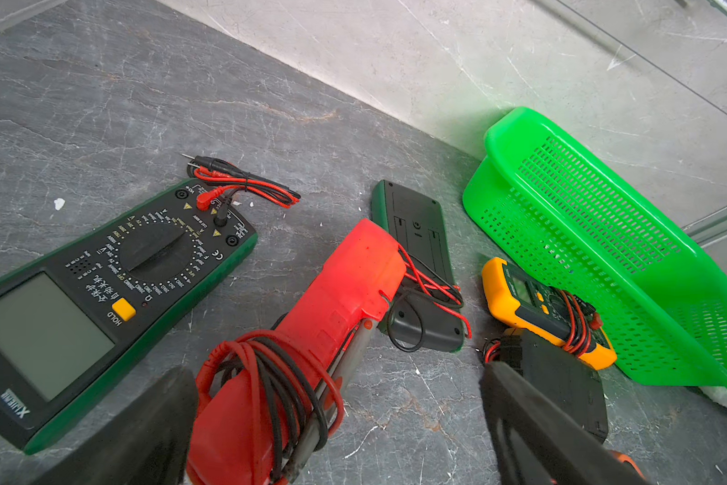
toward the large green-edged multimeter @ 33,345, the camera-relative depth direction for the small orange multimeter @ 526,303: closer
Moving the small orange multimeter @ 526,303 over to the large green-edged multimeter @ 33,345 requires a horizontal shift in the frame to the left.
